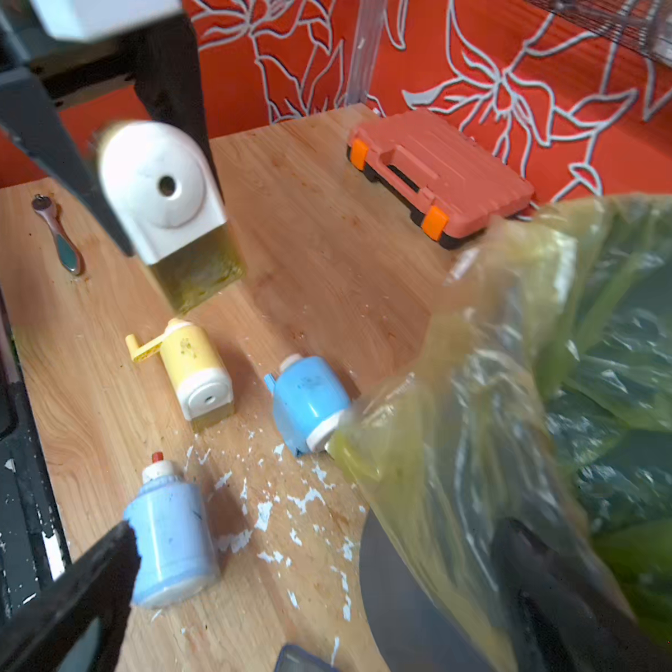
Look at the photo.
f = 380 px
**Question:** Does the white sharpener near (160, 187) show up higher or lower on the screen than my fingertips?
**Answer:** higher

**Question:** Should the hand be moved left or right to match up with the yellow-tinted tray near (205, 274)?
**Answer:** left

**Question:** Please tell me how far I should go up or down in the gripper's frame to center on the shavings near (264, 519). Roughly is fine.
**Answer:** down by 21cm

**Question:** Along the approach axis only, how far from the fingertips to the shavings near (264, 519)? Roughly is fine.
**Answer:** ~17cm

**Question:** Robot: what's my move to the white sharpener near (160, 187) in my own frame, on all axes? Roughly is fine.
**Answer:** left by 7cm, up by 7cm, forward by 10cm

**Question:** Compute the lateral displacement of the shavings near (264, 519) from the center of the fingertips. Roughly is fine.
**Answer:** left by 5cm

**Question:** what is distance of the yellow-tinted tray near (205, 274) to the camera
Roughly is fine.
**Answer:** ~19cm

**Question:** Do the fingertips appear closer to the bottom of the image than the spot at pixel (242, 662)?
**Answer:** no

